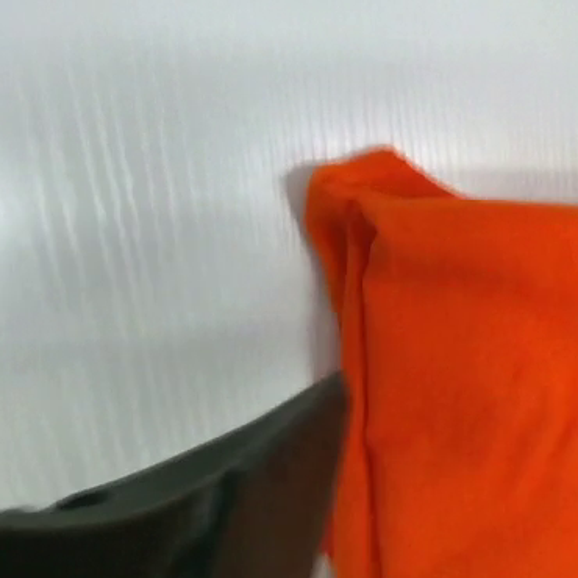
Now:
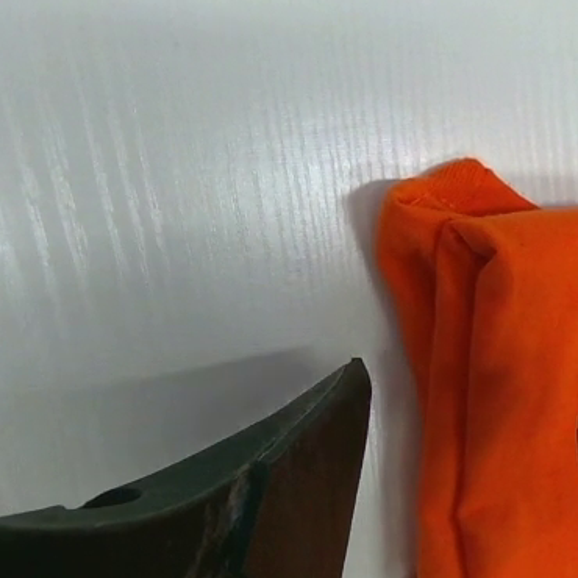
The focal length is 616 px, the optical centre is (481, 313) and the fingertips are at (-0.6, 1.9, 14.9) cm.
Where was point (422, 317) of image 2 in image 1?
[342, 274]
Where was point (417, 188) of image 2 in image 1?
[339, 171]
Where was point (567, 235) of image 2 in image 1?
[472, 223]
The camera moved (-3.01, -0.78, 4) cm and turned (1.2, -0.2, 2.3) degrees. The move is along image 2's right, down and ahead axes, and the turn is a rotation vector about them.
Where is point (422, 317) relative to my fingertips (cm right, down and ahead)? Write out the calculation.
Same point in image 1: (342, 274)
Lens distortion: small
Corrected for the turn = (342, 274) rotated by (-1.2, 0.2, -2.3) degrees = (343, 293)
Disparity in x = 343 - 422 = -79 px
Pixels from centre = 343 - 481 = -138 px
Depth = (focal length × move right - pixels from centre × move ahead) / disparity = (616 × (-3.01) - (-138) × 4) / (-79) = (-1854.16 - (-552)) / (-79) = -1302.16 / (-79) = 16.5 cm
Right of the camera = (x - centre x) × depth / focal length = (422 - 481) × 16.5 / 616 = -1.6 cm
Down from the camera = (y - centre y) × depth / focal length = (317 - 313) × 16.5 / 616 = 0.1 cm
Offset = (right, down, depth) - fingertips = (-1.6, 0.1, 16.5) - (-0.6, 1.9, 14.9) = (-1.0, -1.8, 1.6) cm
Between the fingers? no
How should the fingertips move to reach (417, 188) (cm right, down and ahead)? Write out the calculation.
Same point in image 1: (339, 171)
Lens distortion: small
Corrected for the turn = (339, 171) rotated by (-1.2, 0.2, -2.3) degrees = (337, 190)
Disparity in x = 337 - 417 = -80 px
Pixels from centre = 337 - 481 = -144 px
Depth = (focal length × move right - pixels from centre × move ahead) / disparity = (616 × (-3.01) - (-144) × 4) / (-80) = (-1854.16 - (-576)) / (-80) = -1278.16 / (-80) = 16.0 cm
Right of the camera = (x - centre x) × depth / focal length = (417 - 481) × 16.0 / 616 = -1.7 cm
Down from the camera = (y - centre y) × depth / focal length = (188 - 313) × 16.0 / 616 = -3.2 cm
Offset = (right, down, depth) - fingertips = (-1.7, -3.2, 16.0) - (-0.6, 1.9, 14.9) = (-1.1, -5.1, 1.1) cm
Between the fingers? no
